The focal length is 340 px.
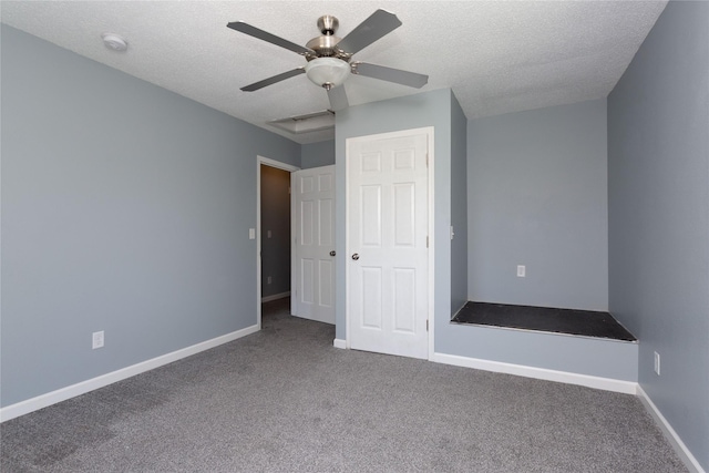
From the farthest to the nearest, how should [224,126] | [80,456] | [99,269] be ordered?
1. [224,126]
2. [99,269]
3. [80,456]

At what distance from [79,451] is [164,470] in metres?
0.56

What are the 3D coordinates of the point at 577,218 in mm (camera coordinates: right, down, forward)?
(2278, -181, 3439)

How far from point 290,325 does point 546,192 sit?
3333 mm

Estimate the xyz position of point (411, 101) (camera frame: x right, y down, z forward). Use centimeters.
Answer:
(53, -125, 312)

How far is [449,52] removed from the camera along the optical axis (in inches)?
94.7

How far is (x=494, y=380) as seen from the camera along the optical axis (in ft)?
8.71

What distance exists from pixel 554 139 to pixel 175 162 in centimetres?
379

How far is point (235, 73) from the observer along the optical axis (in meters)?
2.74

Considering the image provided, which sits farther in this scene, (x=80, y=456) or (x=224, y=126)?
(x=224, y=126)

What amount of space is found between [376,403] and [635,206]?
2359mm

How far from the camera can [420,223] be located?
3125 millimetres

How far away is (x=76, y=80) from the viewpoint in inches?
95.5

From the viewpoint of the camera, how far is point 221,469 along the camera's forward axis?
65.0 inches

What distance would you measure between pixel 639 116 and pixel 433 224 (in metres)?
1.64

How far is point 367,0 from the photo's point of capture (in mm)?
1857

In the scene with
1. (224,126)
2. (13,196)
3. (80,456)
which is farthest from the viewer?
(224,126)

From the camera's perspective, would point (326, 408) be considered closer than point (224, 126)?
Yes

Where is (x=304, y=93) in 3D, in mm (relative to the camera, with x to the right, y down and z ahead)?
(-471, -1336, 3150)

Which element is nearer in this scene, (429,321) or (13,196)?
(13,196)

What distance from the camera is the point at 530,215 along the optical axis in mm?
3645

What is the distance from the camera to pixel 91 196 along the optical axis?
98.7 inches

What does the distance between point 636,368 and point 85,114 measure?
4402 mm
